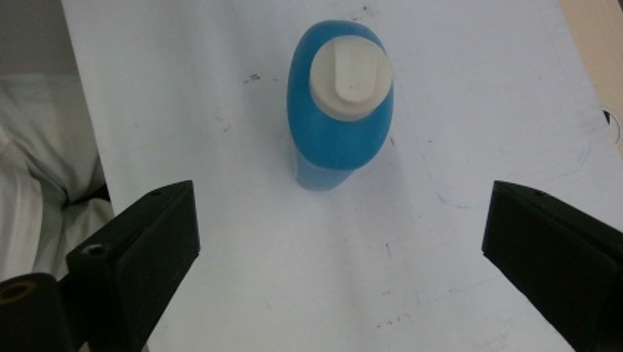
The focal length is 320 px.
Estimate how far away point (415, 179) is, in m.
0.314
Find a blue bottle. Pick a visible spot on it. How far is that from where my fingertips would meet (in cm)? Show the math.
Where the fingertips would meet: pixel (336, 200), depth ≈ 11.2 cm
Blue bottle: pixel (340, 87), depth ≈ 11.4 cm
Forward = object depth − fingertip depth = 11.4 − 11.2 = 0.2 cm
Right of the fingertips ≈ 0.2 cm
Down from the fingertips ≈ -4.0 cm
Total distance = √(forward² + right² + down²) = √(0.2² + 0.2² + (-4.0)²) = 4.0 cm
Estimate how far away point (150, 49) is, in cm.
31.3
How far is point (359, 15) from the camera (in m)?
0.329
